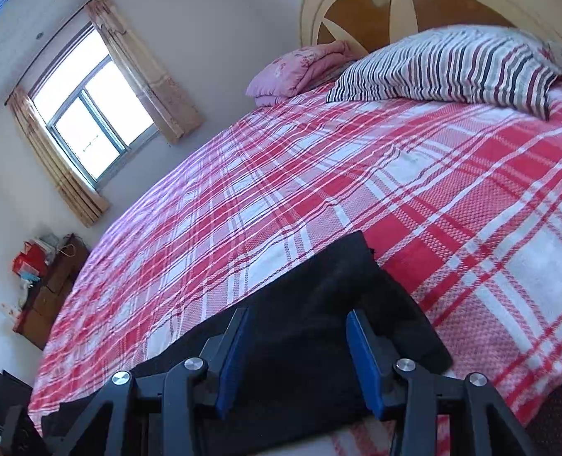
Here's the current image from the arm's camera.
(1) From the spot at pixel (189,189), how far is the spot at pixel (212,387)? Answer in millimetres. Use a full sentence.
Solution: Taking depth into account, the spot at pixel (189,189) and the spot at pixel (212,387) are 769 mm apart.
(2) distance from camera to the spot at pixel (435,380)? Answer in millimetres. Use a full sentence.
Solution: From the viewpoint of this photo, the spot at pixel (435,380) is 59 mm away.
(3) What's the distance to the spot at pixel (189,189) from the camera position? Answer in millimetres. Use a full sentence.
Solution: The spot at pixel (189,189) has a depth from the camera of 764 mm.
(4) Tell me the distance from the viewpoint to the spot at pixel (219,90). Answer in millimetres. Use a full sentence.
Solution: The spot at pixel (219,90) lies at roughly 1994 mm from the camera.
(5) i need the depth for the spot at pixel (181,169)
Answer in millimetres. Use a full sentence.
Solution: The depth of the spot at pixel (181,169) is 1232 mm.
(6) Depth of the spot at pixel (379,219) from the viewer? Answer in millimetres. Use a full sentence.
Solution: The z-distance from the camera to the spot at pixel (379,219) is 184 mm.
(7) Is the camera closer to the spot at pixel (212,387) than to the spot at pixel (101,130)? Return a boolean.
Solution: True
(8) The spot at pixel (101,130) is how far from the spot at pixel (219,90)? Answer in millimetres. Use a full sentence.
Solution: As the crow flies, the spot at pixel (219,90) to the spot at pixel (101,130) is 1234 mm.
